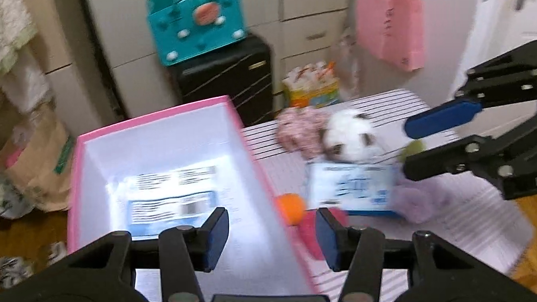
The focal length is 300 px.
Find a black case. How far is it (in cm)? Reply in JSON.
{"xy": [237, 70], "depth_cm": 97.3}
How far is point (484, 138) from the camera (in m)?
0.134
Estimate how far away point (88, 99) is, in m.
1.111
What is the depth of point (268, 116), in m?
1.182
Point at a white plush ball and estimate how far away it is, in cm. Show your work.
Location: (349, 138)
Edge pixels: (323, 145), (375, 130)
Apparent span = √((375 − 323)² + (145 − 130)²) = 54 px
True span ≈ 7.9 cm
Distance from the camera = focal length × true span ÷ apparent span = 300 × 7.9 ÷ 54 = 43.9 cm
